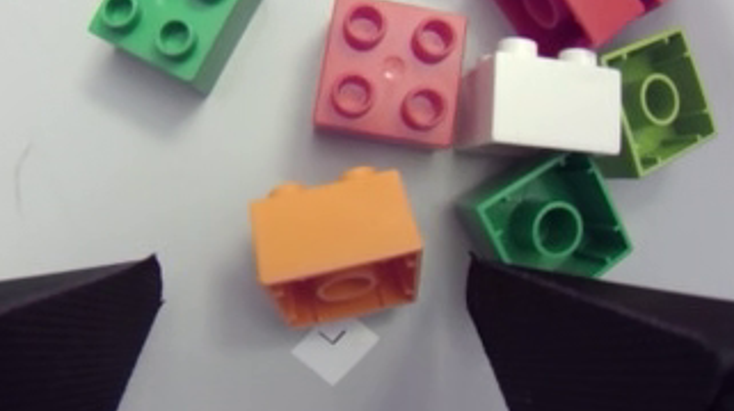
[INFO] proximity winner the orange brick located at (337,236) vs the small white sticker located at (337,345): the orange brick
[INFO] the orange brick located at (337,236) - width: 31 mm
